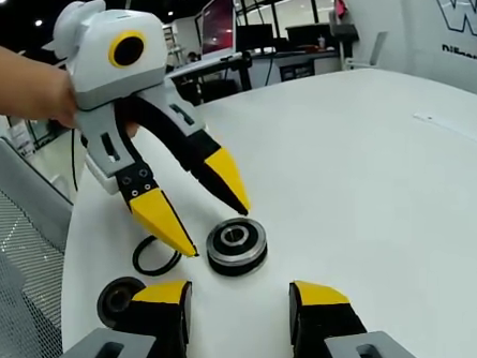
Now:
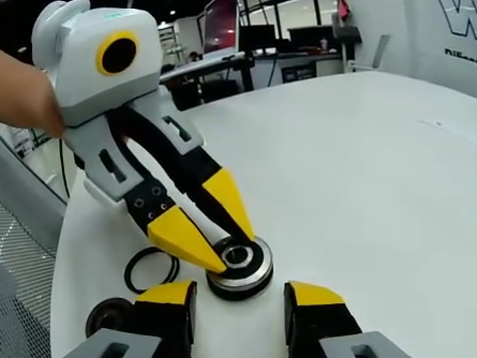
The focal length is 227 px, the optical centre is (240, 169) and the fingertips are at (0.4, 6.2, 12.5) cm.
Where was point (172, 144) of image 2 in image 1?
[177, 127]
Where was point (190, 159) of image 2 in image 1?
[193, 139]
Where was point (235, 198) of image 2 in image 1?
[234, 175]
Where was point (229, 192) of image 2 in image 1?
[229, 168]
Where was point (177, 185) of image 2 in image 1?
[181, 164]
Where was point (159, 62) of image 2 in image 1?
[164, 58]
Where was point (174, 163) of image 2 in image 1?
[178, 144]
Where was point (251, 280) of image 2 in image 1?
[246, 256]
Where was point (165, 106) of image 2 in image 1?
[171, 96]
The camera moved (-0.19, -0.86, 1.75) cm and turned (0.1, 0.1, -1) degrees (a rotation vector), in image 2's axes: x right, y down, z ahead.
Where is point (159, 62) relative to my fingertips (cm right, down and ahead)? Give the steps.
In image 1: (164, 58)
Lens distortion: too large to triangulate
Depth ≈ 13.4 cm
Right of the camera ≈ -5.5 cm
Down from the camera ≈ -7.2 cm
Offset = (right, down, depth) − fingertips = (-5.5, -7.2, 13.4) − (0.4, 6.2, 12.5) = (-5.9, -13.4, 0.9) cm
Between the fingers? no
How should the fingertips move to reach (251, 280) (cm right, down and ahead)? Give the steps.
In image 1: (246, 256)
Lens distortion: too large to triangulate
Depth ≈ 11.7 cm
Right of the camera ≈ 0.7 cm
Down from the camera ≈ 6.2 cm
Offset = (right, down, depth) − fingertips = (0.7, 6.2, 11.7) − (0.4, 6.2, 12.5) = (0.3, 0.0, -0.8) cm
Between the fingers? yes
